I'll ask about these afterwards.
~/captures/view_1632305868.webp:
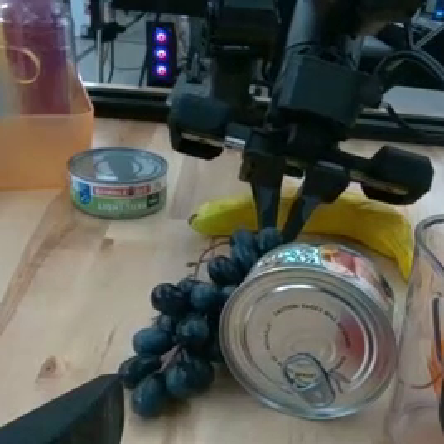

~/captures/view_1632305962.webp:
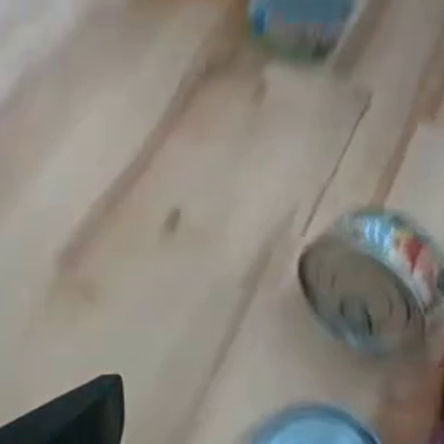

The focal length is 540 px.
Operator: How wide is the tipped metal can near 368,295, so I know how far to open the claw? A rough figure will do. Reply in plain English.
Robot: Roughly 83 millimeters.
